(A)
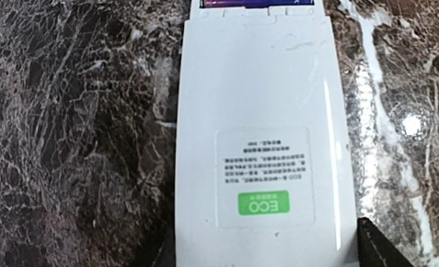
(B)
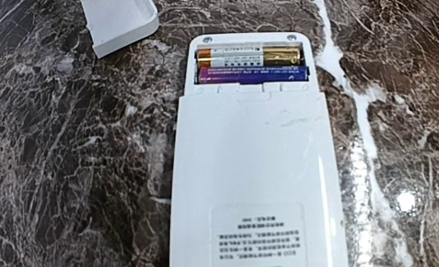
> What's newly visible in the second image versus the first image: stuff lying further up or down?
up
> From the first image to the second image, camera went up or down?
up
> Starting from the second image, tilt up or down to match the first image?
down
